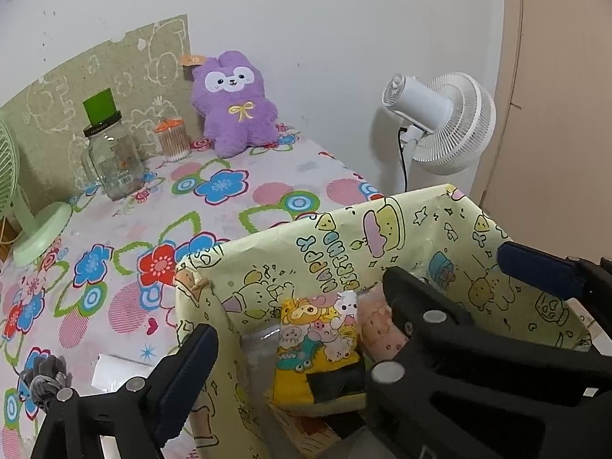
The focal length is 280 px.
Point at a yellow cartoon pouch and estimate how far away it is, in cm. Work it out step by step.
Location: (314, 352)
Endpoints: (276, 353), (360, 353)
Apparent span = 360 - 276 = 84 px
Physical span ~ 4.8 cm
Distance = focal length * physical span / apparent span = 280 * 4.8 / 84 = 16.0 cm
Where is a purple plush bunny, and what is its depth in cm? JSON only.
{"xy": [235, 104], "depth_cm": 40.7}
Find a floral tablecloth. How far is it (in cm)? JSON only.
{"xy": [223, 206], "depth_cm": 34.1}
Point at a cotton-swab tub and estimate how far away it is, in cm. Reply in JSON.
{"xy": [173, 138], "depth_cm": 42.8}
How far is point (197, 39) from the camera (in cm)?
38.6
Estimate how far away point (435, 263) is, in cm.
21.3
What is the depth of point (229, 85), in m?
0.401
